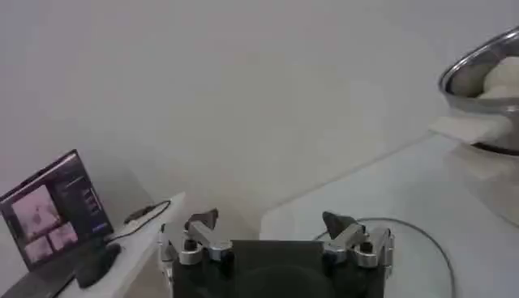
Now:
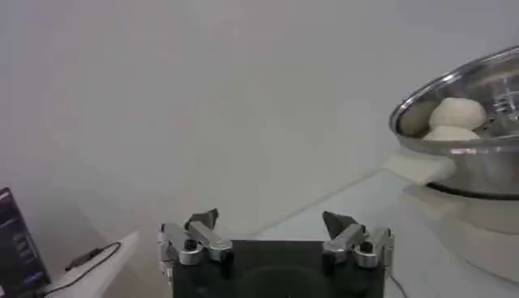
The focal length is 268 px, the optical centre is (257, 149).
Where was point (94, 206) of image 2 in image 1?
[144, 169]
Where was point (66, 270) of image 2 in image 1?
[125, 222]
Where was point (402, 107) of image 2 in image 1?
[454, 68]
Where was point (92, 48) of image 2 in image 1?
[139, 19]
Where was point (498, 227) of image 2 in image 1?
out of view
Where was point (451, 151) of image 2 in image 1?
[506, 108]
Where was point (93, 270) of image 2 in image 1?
[149, 222]
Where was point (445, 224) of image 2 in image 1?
[493, 187]
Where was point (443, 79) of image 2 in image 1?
[506, 37]
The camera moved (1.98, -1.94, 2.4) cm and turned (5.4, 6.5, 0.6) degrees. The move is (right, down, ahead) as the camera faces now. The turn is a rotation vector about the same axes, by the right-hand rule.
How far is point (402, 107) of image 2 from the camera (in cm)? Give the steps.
In image 1: (454, 68)
Lens distortion: small
Without the rotation = (454, 68) rotated by (-5.4, -6.5, -0.6) degrees = (406, 98)
Shift in y = 98 − 107 = -9 px, too small to triangulate
Depth ≈ 43.5 cm
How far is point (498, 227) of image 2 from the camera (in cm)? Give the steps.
In image 1: out of view, so can't triangulate
Depth ≈ 29.6 cm
